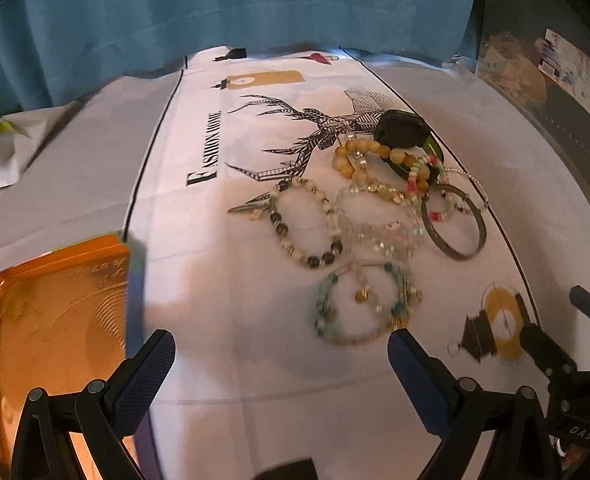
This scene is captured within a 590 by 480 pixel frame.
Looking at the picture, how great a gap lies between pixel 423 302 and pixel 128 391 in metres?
0.16

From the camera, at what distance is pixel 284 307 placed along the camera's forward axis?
5.57 inches

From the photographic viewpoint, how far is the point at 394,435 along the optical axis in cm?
10.0

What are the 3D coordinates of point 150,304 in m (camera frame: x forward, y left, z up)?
(0.141, 0.093, -0.041)

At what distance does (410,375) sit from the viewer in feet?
0.26

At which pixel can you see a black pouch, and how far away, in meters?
[400,128], 0.198 meters

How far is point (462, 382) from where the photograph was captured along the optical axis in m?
0.06

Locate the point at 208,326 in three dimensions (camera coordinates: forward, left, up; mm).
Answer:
(134, 50, -50)

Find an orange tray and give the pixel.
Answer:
(52,323)

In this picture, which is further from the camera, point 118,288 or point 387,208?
point 387,208

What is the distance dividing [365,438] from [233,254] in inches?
5.40

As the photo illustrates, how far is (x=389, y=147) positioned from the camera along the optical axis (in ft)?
0.67

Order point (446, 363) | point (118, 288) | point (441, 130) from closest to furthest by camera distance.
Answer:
1. point (446, 363)
2. point (118, 288)
3. point (441, 130)

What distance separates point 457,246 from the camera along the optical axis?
164 millimetres

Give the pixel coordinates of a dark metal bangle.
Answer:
(477,223)

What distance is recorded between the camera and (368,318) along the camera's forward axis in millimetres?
138

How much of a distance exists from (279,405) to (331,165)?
0.18m

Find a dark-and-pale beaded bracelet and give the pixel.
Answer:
(326, 207)

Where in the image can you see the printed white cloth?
(209,240)

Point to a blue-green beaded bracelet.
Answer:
(326, 306)

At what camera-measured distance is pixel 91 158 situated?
0.24 m

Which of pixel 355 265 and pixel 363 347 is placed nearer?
pixel 363 347

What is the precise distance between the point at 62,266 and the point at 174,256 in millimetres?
120
